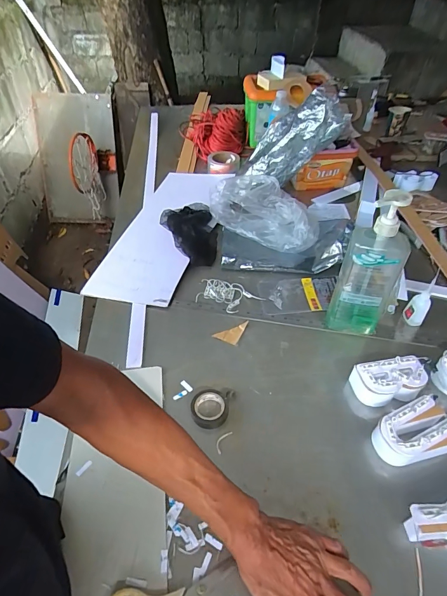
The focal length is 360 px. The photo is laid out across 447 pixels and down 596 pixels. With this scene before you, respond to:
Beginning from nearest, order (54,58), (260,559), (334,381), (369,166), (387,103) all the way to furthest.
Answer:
(260,559)
(334,381)
(369,166)
(387,103)
(54,58)

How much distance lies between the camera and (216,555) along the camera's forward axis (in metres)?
0.454

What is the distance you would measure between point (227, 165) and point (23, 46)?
1.616 meters

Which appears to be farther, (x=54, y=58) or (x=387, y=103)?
(x=54, y=58)

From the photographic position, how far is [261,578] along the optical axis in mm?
384

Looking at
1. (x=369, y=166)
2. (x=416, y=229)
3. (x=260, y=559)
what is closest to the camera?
(x=260, y=559)

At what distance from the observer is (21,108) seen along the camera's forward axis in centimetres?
186.1

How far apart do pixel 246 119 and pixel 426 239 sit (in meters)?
0.786

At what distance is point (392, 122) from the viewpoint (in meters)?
1.343

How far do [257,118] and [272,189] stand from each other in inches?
18.09

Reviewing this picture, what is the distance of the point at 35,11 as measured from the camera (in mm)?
1987

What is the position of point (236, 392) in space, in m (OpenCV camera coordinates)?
(0.022, 0.162, 0.614)

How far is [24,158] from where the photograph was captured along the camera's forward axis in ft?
6.268

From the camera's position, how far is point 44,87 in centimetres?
215.6

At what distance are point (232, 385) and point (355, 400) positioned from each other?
0.216m

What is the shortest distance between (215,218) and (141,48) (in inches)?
58.03

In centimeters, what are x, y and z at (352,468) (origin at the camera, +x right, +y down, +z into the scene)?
(19.4, 25.7, 54.1)

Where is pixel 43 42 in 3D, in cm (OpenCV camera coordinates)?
(-106.1, -150.6, 211.8)

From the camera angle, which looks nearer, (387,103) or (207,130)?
(207,130)

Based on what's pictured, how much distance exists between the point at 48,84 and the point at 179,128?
5.062 ft

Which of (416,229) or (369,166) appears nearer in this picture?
(416,229)

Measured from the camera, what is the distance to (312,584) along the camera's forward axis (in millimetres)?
385

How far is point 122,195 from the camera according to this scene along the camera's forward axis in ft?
7.077
